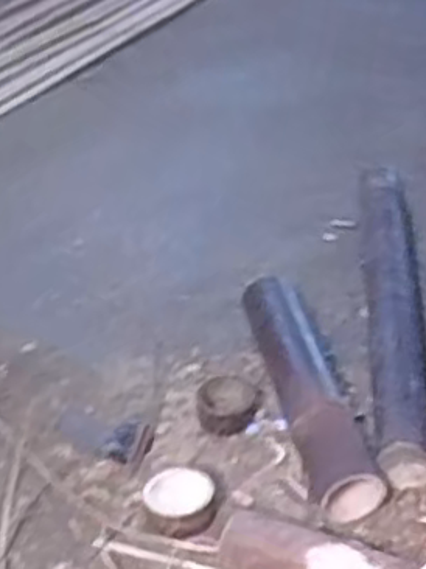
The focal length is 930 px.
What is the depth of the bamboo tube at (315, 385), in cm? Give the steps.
Opposite edges: (258, 279), (360, 520)
Physical size ~ 25.9 cm
Size in the image = sqrt((360 - 258)**2 + (520 - 279)**2) = 262 px
Depth = focal length * physical size / size in the image = 930 * 25.9 / 262 = 91.9 cm
